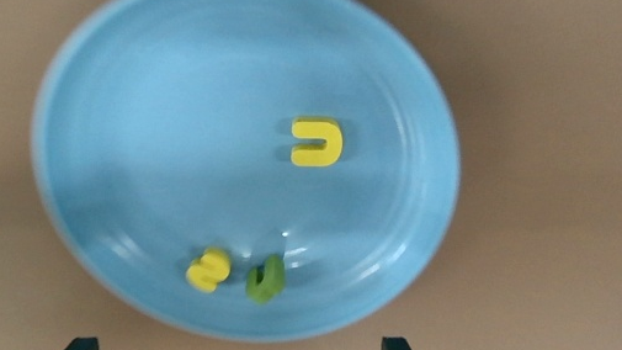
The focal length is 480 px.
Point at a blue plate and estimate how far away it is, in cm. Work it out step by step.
Position in the image: (73, 88)
Opposite edges: (32, 155), (458, 155)
Apparent span = 458 - 32 = 426 px
Real span ≈ 19.5 cm
Depth = focal length · real span / apparent span = 480 · 19.5 / 426 = 22.0 cm
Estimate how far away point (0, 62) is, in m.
0.230
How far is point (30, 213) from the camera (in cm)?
27.1
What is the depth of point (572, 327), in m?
0.294
